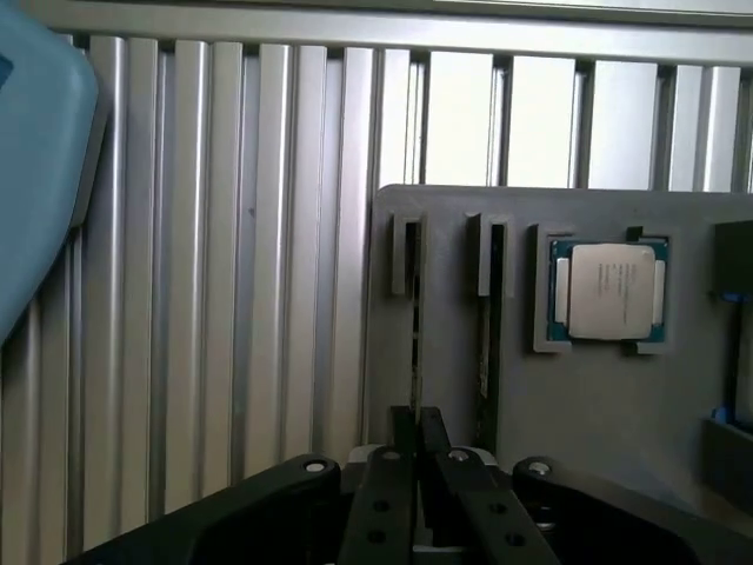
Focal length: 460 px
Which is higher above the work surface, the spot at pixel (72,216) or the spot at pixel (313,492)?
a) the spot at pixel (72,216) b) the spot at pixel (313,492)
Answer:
b
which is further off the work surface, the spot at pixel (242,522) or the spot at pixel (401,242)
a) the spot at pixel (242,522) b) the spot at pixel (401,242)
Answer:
a
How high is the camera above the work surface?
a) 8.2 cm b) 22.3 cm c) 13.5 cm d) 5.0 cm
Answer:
b
